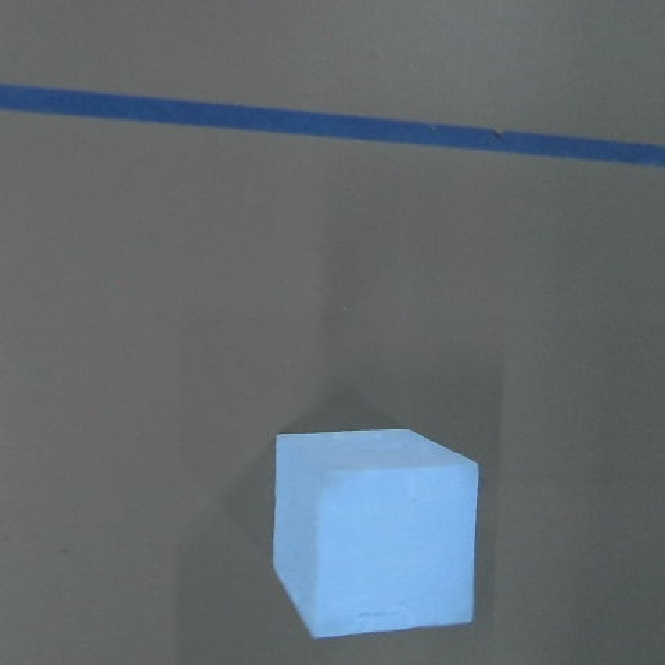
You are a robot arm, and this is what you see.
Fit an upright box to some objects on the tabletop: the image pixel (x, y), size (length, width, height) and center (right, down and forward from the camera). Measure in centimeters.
1. light blue cube: [374, 531], [6.3, 6.2, 6.7], [1.1, 7.4, 26.5] cm

